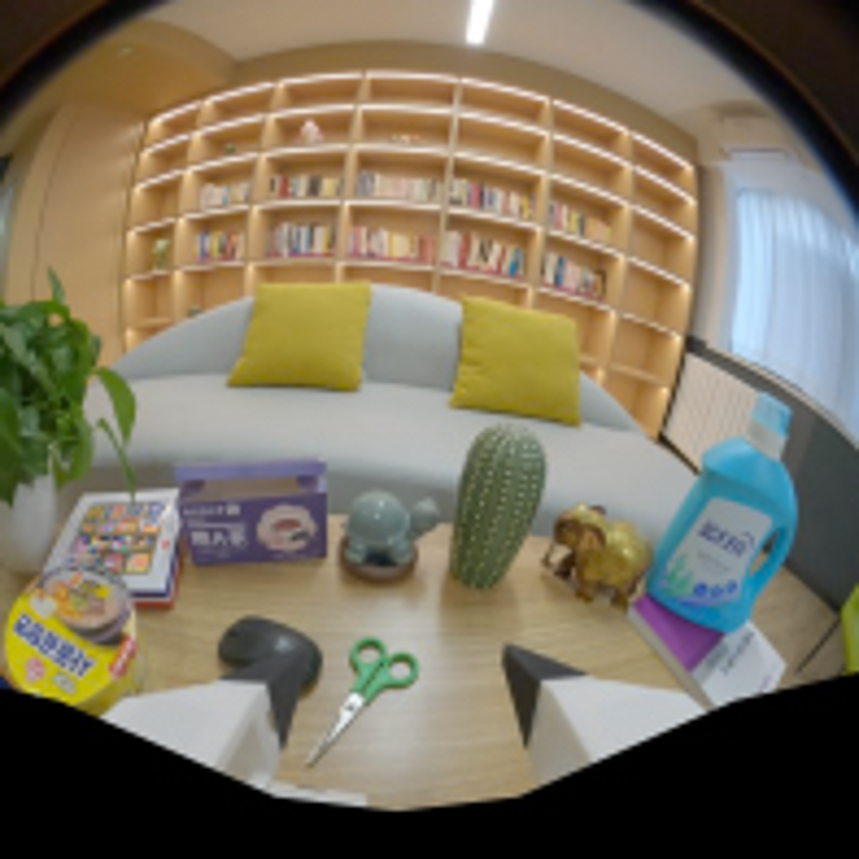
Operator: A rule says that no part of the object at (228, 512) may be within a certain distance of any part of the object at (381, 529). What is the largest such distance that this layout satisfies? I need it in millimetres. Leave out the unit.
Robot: 26
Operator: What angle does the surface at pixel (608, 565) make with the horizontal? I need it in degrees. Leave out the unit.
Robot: 81
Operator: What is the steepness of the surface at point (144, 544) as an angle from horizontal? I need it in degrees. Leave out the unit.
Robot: 1
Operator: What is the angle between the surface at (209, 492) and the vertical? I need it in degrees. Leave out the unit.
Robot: 15
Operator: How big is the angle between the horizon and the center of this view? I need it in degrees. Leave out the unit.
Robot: 24
